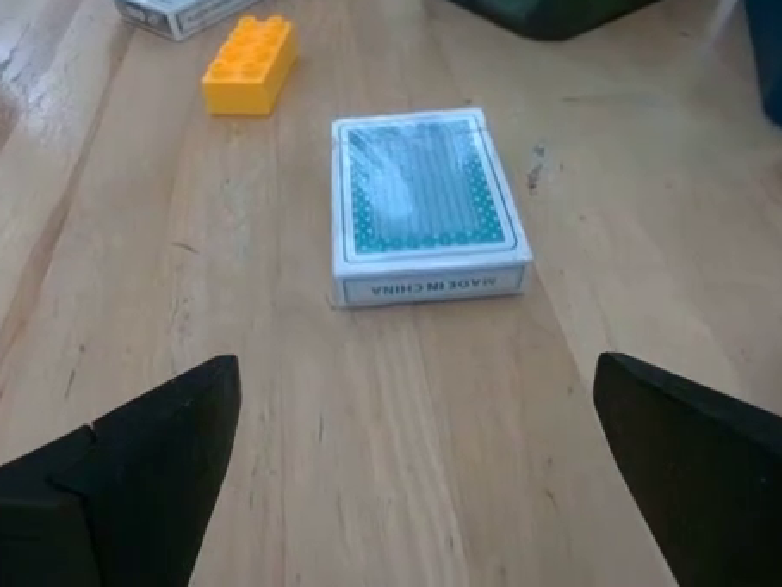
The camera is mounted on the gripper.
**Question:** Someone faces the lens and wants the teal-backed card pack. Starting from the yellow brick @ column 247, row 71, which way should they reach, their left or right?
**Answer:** left

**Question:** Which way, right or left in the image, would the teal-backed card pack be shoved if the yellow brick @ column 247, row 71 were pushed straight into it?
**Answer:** right

